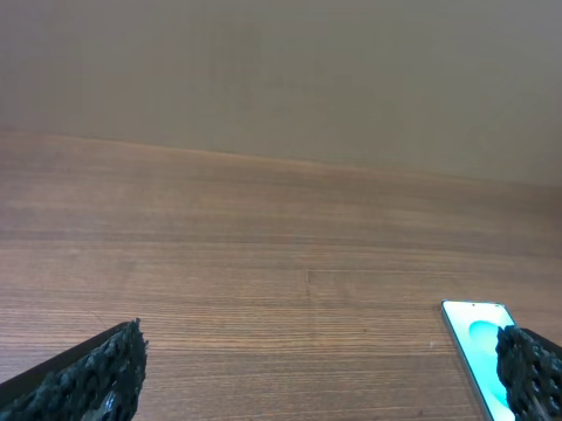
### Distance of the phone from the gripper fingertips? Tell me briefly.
roughly 12.1 in

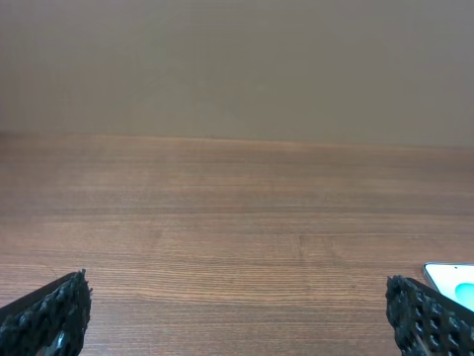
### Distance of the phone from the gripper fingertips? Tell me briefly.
roughly 12.9 in

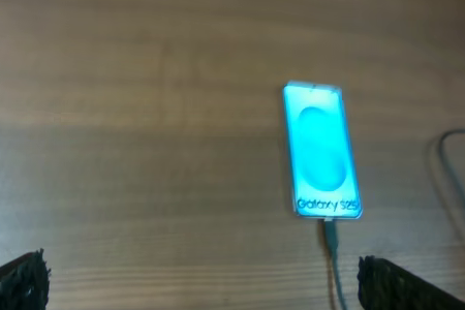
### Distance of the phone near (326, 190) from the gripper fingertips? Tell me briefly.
roughly 10.2 in

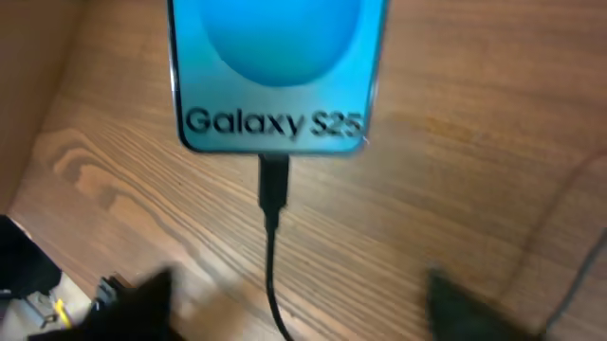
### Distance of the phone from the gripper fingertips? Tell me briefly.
roughly 2.9 in

